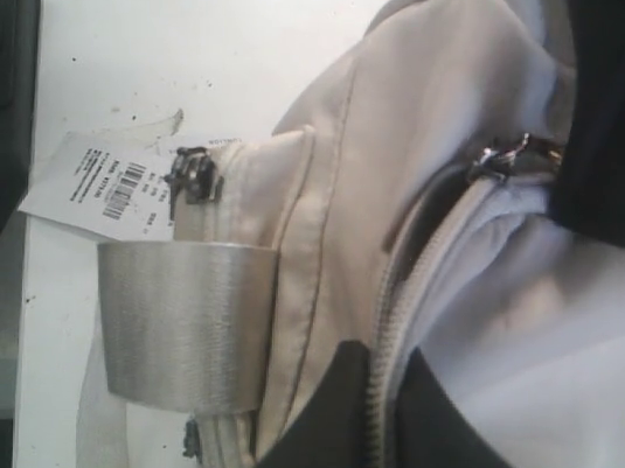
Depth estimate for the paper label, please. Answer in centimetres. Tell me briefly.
About 28.0 centimeters from the camera.

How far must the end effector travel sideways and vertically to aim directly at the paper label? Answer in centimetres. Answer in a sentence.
Slide 13.2 centimeters left and 0.1 centimeters up.

